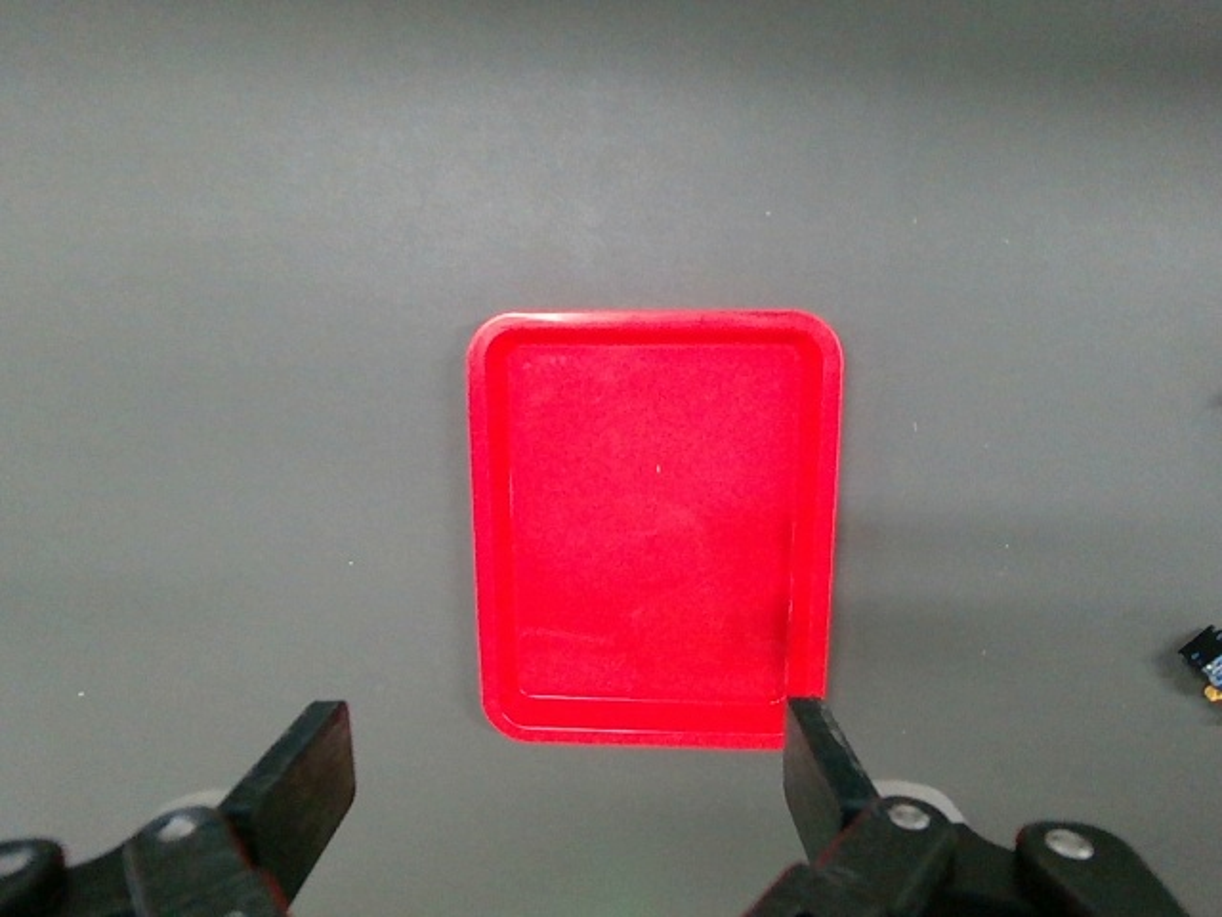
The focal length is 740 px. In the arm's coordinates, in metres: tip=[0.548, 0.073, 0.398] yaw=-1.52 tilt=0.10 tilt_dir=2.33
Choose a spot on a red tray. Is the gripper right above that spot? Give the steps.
Red tray: at (655, 449)
Where the gripper would land: (645, 466)
Offset right in the picture ≈ 0.009 m
Offset up in the picture ≈ 0.013 m
Picture right, in the arm's axes = (cos(yaw), sin(yaw)) = (cos(-1.52), sin(-1.52)) = (0.051, -0.999)
Picture up, in the arm's axes = (-sin(yaw), cos(yaw)) = (0.999, 0.051)
Move = offset right * picture right + offset up * picture up = 0.009 * (0.051, -0.999) + 0.013 * (0.999, 0.051) = (0.013, -0.008) m
Goal = tip + move = (0.548, 0.073) + (0.013, -0.008) = (0.561, 0.065) m
Length of the move = sqrt(0.013^2 + (-0.008)^2) = 0.015 m
Lined up (within 0.02 m)? 0.015 < 0.02, so yes
